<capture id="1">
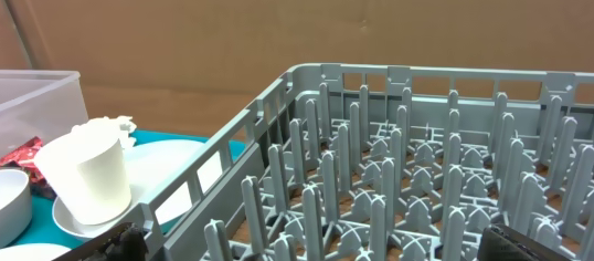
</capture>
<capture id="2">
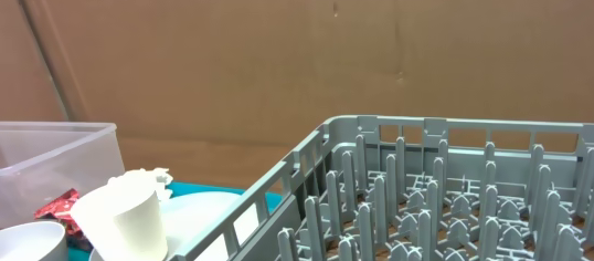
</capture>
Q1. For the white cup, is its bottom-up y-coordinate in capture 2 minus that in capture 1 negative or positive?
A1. negative

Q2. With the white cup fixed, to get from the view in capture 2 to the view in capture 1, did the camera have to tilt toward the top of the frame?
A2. no

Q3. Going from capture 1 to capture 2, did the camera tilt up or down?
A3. up

